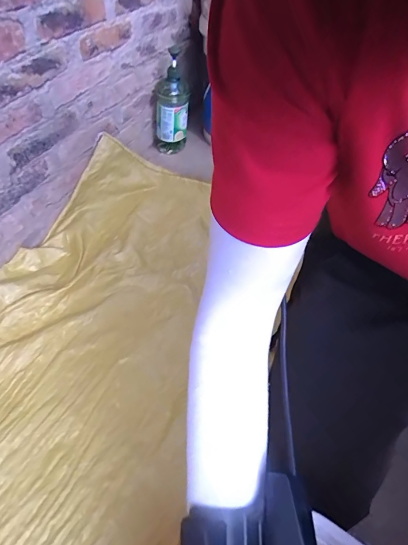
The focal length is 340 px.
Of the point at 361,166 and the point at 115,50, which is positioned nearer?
the point at 361,166

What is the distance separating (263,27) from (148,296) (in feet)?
1.843

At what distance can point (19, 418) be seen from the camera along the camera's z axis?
1.702 feet

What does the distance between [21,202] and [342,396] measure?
646 mm

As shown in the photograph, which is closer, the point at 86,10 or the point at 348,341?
the point at 348,341

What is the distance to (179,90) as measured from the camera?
3.067 feet

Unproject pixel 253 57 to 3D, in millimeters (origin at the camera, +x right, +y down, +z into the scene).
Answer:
(26, -111, 173)

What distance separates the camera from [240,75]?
0.181 meters

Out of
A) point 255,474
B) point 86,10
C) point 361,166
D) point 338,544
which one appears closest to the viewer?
point 361,166

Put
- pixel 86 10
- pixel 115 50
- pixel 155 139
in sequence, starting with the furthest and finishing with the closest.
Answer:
pixel 155 139 → pixel 115 50 → pixel 86 10

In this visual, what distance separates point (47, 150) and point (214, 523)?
2.246 feet

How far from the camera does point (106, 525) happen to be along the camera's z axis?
0.444 m

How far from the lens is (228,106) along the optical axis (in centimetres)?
19.7

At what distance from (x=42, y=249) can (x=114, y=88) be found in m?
0.409

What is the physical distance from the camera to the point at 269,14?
0.159 m

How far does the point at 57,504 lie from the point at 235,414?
34.3cm

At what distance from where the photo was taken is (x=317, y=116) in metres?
0.180

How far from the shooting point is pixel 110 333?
626mm

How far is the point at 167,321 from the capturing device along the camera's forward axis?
0.648 m

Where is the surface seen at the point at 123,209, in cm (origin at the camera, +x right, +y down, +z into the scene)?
(-20.7, -16.2, 86.5)

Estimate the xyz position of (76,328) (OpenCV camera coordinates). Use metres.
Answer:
(-0.233, 0.101, 0.620)

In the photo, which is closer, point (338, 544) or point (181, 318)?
point (338, 544)

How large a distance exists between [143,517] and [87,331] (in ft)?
0.991
